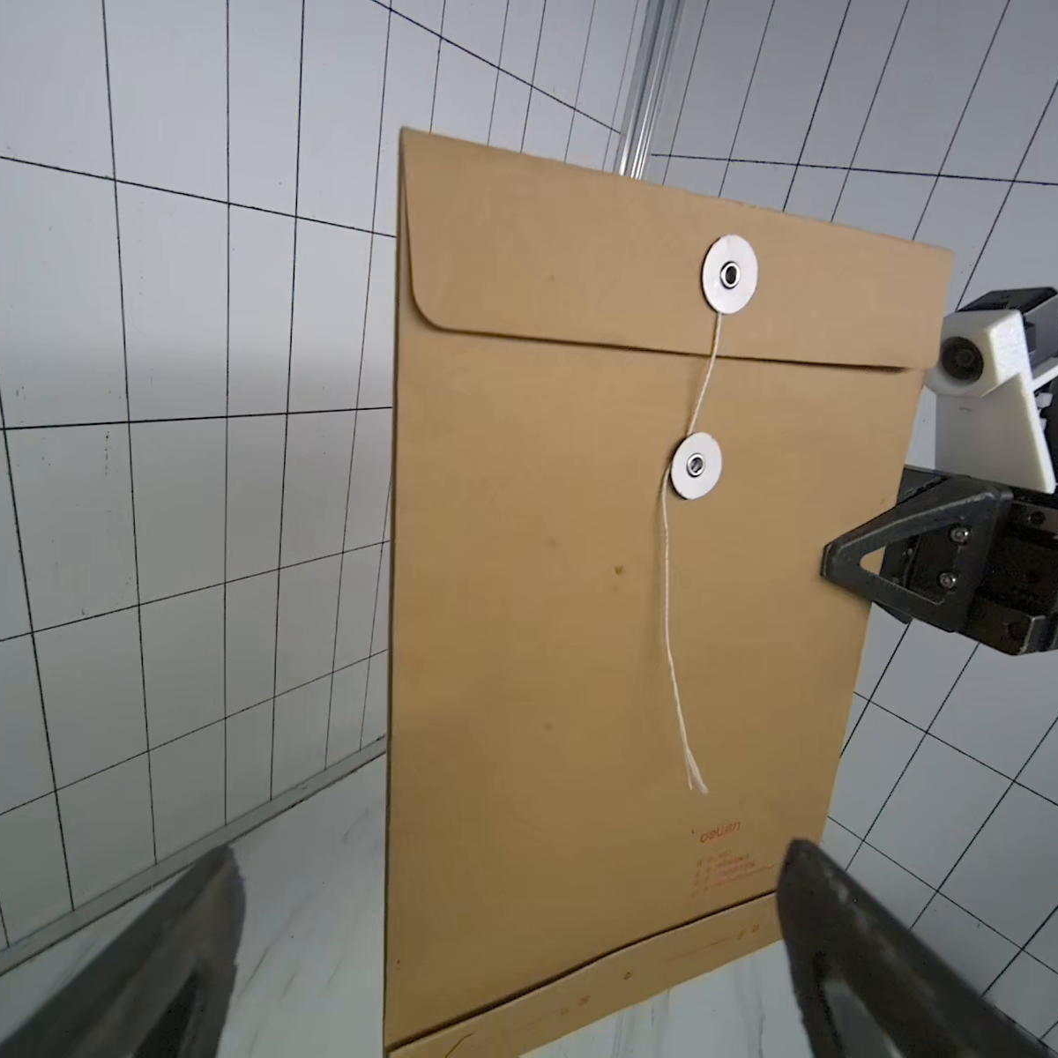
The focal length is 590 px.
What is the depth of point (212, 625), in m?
0.587
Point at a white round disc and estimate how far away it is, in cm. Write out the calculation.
Pixel: (695, 472)
Endpoints: (696, 433), (696, 498)
Size in pixels = 498 - 433 = 65 px
Physical size: about 2.3 cm
Depth = focal length * physical size / size in pixels = 590 * 2.3 / 65 = 20.9 cm
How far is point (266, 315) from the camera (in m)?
0.508
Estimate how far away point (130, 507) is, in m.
0.487
